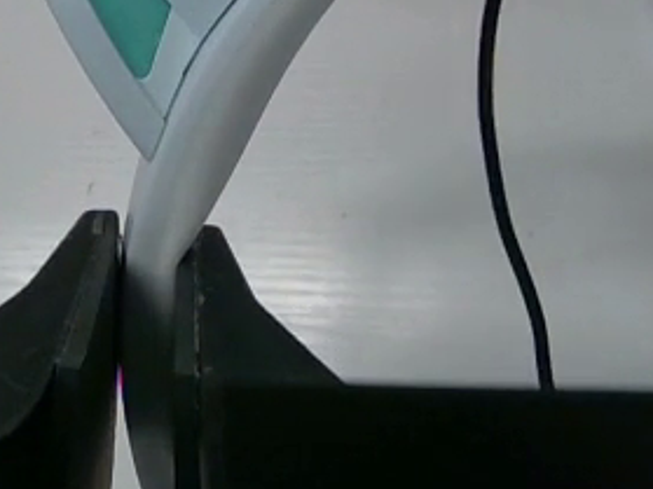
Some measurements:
**Question:** Give me the depth of the point at (499, 29). (Unit: centimetres) Roughly is fine. Digits only.
**Answer:** 42

**Question:** Does the point at (87, 202) appear deeper in the image than the point at (143, 424)?
**Answer:** yes

**Question:** Does the point at (59, 319) lie beyond 7cm of the camera?
**Answer:** yes

